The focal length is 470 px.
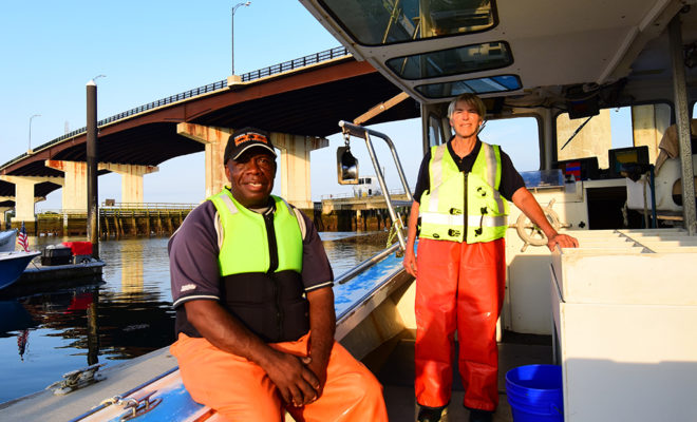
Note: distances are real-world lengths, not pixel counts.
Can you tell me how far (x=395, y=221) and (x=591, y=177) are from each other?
11.0 ft

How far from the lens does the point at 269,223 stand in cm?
188

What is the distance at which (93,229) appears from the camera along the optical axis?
17406mm

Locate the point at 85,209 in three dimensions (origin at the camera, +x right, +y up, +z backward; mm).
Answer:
(-25576, 154, -45625)

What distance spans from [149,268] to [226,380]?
18745mm

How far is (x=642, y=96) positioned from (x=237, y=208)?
5.28 metres

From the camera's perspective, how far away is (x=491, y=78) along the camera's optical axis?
427 cm

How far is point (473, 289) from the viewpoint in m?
2.54

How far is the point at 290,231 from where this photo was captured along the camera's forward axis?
1917mm

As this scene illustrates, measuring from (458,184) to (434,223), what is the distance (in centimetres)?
26

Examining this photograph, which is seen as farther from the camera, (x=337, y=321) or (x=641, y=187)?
(x=641, y=187)

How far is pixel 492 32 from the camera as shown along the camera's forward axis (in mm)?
3209

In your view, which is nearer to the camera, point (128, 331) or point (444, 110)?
point (444, 110)

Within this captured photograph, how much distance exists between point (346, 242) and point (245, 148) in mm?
28998

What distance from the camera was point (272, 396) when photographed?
1604 mm

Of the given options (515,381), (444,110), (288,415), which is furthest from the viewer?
(444,110)

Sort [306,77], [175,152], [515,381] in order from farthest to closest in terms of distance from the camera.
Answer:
[175,152] > [306,77] > [515,381]

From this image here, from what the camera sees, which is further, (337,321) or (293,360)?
(337,321)

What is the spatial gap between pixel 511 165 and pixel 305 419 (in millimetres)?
1739

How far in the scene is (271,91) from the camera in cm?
2556

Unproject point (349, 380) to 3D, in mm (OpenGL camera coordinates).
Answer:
(2, -647, -1793)

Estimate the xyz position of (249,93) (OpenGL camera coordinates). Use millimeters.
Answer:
(-5642, 6729, -26859)

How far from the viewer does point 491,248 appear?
257 cm
